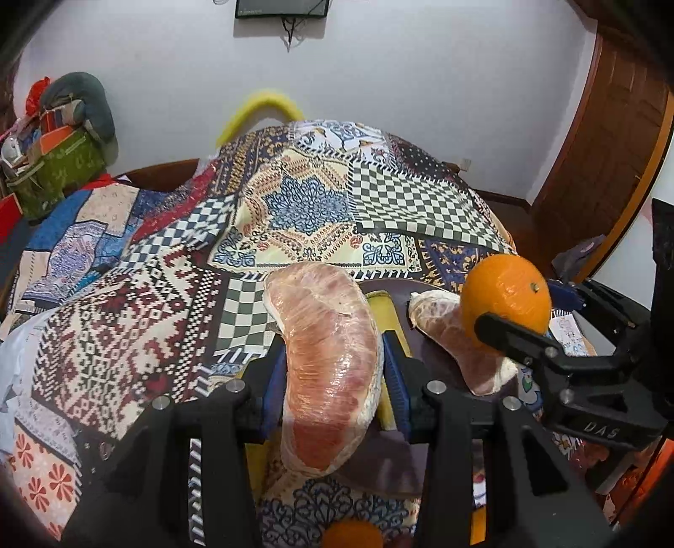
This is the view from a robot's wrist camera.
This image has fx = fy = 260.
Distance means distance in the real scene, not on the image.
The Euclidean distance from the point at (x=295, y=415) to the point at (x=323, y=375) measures 2 centimetres.
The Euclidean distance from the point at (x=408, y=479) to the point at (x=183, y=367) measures 18 centimetres.
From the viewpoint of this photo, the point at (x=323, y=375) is 9 centimetres away.
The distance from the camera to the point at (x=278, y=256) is 28 centimetres.
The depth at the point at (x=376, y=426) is 16 centimetres.
